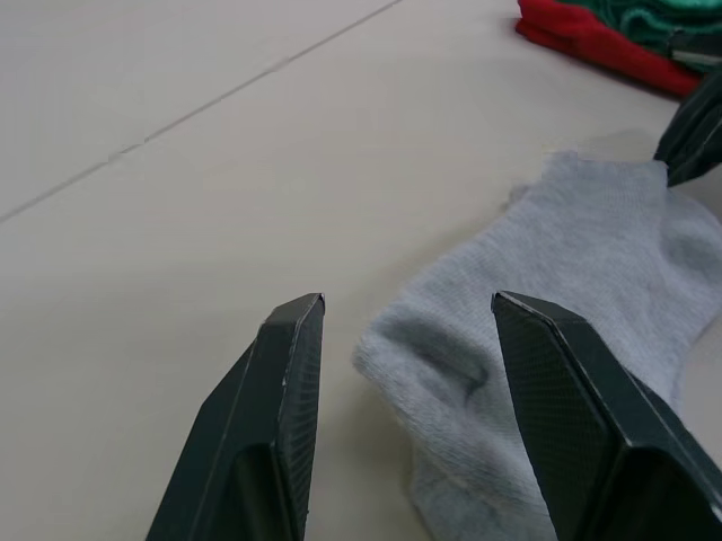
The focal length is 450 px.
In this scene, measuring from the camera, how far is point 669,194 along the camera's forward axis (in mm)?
189

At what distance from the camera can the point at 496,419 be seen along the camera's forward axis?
98 millimetres

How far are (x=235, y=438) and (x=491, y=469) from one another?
0.185ft

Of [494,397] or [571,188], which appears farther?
[571,188]

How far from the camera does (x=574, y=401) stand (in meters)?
0.06

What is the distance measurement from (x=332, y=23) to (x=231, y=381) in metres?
0.31

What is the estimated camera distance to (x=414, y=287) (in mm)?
114

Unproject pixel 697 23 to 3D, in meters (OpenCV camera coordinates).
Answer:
(0.220, -0.161, 0.286)

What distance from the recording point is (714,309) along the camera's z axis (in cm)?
16.5

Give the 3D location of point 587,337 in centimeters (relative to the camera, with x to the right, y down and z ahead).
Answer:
(3.6, 1.1, 7.0)

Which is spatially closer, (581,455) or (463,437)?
(581,455)

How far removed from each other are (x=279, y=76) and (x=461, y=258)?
189mm

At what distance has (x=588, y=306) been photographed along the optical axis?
0.13 m

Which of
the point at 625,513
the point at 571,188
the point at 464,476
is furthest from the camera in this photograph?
the point at 571,188

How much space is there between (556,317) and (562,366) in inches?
0.44

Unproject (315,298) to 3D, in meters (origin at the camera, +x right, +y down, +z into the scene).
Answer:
(-0.009, 0.006, 0.088)

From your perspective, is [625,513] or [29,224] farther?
[29,224]

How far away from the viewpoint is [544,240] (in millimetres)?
144

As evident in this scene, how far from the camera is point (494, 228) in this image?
0.14 metres

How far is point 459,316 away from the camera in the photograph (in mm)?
110

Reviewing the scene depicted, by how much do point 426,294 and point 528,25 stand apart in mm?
307

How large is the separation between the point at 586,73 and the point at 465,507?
306 millimetres

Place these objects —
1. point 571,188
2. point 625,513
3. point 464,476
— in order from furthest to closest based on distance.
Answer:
point 571,188
point 464,476
point 625,513
